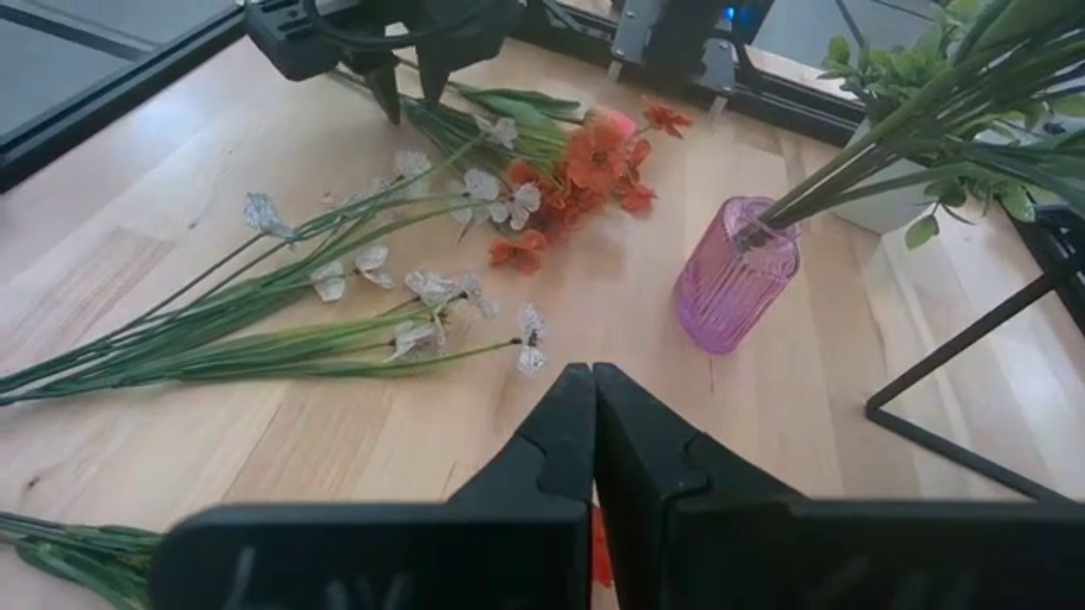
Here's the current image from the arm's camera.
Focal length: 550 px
**Hey, how wide's the pink vase? Report lengths in millimetres. Just the number.**
49

**Between the pink vase and the bloom seen at (517, 255), which is further from where the shot was taken?**
bloom

